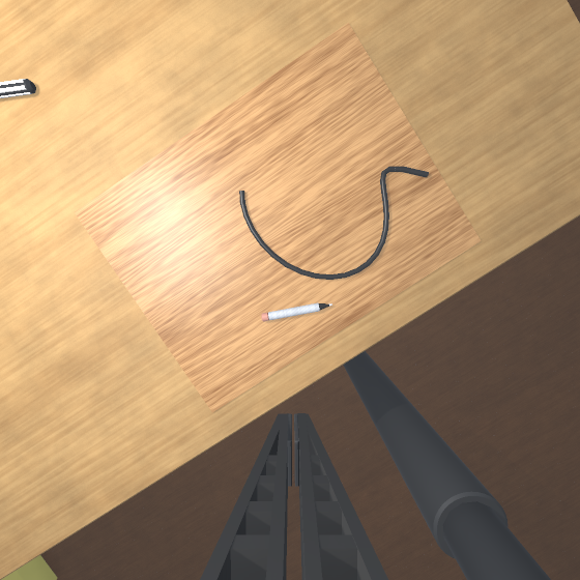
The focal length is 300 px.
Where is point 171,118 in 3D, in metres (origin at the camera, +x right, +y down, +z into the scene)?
(-0.138, -0.200, 0.354)

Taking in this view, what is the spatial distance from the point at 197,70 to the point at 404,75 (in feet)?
0.78

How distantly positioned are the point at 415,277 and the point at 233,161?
0.839 ft

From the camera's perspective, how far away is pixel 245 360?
0.37 meters

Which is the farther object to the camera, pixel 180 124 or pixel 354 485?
pixel 354 485

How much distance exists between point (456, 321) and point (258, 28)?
109.7cm

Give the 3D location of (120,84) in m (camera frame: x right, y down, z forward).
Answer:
(-0.196, -0.238, 0.352)

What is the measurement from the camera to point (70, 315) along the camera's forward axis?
372mm

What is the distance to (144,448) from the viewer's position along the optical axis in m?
0.38

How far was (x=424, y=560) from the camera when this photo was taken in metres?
1.19

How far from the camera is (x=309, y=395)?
114.9 centimetres

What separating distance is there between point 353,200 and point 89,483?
484 mm

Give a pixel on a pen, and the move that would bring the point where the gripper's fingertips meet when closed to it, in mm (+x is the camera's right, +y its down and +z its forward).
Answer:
(293, 311), offset (3, -25, 252)

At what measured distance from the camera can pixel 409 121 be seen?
353mm

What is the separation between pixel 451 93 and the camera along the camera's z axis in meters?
0.35

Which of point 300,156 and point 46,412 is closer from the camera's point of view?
point 300,156

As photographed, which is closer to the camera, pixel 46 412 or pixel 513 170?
pixel 513 170

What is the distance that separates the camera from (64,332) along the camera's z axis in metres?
0.37
